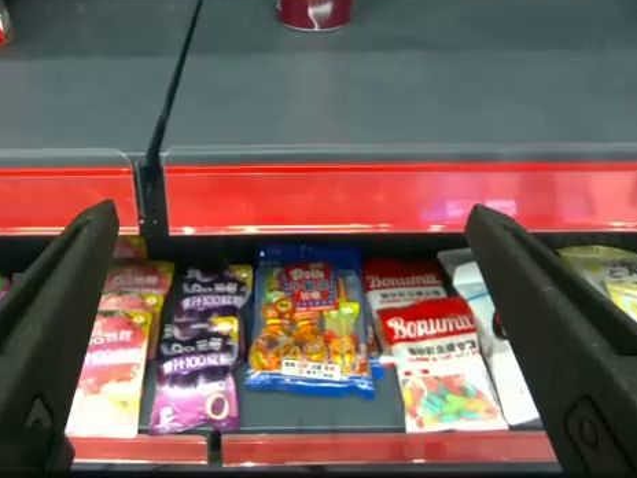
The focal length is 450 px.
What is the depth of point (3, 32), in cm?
39.4
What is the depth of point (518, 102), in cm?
29.2
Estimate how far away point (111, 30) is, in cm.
40.3
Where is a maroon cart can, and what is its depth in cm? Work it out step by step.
Position in the image: (312, 3)
Edge pixels: (278, 7), (350, 7)
Size in the image = 350 - 278 = 72 px
Physical size ≈ 6.2 cm
Depth = focal length × physical size / size in the image = 450 × 6.2 / 72 = 38.8 cm
